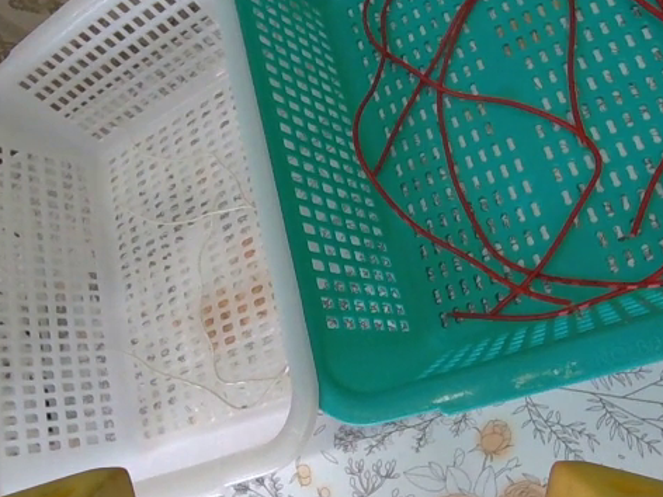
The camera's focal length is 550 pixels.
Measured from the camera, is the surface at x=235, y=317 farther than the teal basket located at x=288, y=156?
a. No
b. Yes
b
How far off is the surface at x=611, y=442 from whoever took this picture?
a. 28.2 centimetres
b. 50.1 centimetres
a
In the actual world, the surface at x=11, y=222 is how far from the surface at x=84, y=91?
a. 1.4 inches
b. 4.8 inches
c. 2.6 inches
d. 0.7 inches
b
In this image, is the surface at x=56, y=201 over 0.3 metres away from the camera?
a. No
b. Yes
b
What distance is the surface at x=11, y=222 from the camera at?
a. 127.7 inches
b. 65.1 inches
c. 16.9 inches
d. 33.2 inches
c
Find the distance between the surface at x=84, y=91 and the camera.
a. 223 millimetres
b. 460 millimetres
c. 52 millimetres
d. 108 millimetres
b
